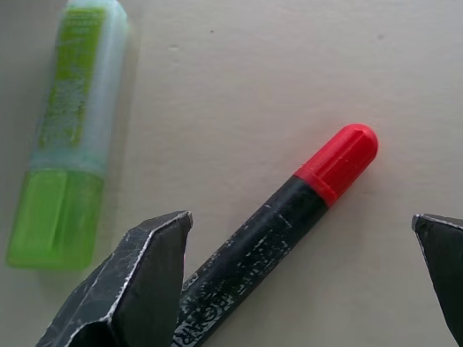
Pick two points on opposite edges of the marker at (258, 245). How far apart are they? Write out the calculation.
Physical span ≈ 1.8 cm
Endpoints: (240, 228), (277, 264)
Span in pixels = sqrt((277 - 240)^2 + (264 - 228)^2) = 52 px
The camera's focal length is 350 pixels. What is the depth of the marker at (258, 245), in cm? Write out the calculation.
Depth = focal length * physical span / span in pixels = 350 * 1.8 / 52 = 12.1 cm
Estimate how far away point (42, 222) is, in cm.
11.9
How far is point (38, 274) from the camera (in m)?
0.13
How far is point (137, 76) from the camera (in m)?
0.15
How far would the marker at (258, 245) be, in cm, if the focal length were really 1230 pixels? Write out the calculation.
Depth = focal length * physical span / span in pixels = 1230 * 1.8 / 52 = 42.6 cm
